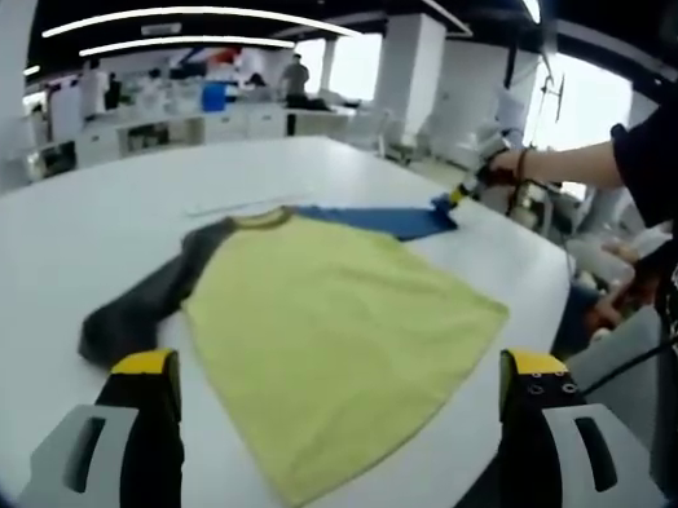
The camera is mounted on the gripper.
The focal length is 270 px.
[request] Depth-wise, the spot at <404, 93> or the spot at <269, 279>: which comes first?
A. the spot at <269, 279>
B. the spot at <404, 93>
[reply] A. the spot at <269, 279>
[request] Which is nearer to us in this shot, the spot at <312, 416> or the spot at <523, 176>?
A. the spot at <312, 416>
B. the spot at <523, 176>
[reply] A. the spot at <312, 416>
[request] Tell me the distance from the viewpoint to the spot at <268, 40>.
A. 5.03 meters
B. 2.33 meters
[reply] A. 5.03 meters
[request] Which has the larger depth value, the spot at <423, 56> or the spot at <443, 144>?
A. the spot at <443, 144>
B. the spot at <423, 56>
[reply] A. the spot at <443, 144>
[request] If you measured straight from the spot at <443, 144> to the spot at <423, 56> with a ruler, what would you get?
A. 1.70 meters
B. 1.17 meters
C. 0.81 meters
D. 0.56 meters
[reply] A. 1.70 meters
